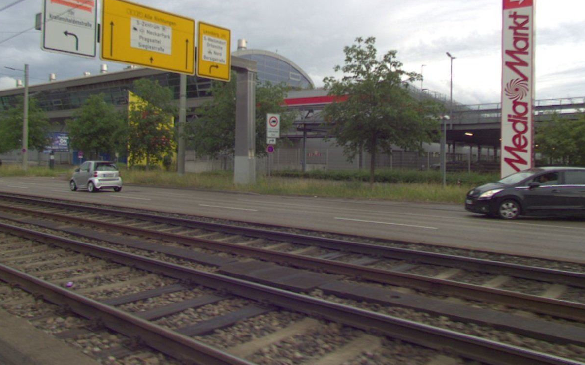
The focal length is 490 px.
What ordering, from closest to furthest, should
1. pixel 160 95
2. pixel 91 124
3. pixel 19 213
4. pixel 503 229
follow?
pixel 503 229 → pixel 19 213 → pixel 160 95 → pixel 91 124

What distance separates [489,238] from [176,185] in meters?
22.6

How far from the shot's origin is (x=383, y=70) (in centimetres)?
2482

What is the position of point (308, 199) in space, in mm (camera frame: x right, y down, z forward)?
(756, 762, 22903)

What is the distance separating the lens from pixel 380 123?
959 inches

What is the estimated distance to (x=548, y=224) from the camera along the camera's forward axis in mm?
13868

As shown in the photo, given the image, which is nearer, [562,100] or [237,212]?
[237,212]

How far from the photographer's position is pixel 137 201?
19.6 m

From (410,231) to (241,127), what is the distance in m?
18.2

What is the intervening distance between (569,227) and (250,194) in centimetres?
1539

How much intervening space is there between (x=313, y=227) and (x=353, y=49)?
1601 cm

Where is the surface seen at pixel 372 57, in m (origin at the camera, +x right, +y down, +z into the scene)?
(4.04, -6.19, 24.72)

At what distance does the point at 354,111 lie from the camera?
23.1 metres

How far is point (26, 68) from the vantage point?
50735 mm

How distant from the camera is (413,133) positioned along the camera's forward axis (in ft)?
82.4

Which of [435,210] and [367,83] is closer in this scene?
[435,210]

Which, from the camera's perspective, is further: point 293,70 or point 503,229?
point 293,70

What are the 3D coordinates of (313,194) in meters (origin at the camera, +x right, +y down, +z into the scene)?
(1.01, 0.53, 23.95)

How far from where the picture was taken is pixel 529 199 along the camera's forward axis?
14777mm

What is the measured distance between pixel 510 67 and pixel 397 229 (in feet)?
43.1

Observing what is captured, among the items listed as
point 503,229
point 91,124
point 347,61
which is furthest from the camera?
point 91,124

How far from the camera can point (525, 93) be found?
20483mm

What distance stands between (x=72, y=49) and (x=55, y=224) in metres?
10.6
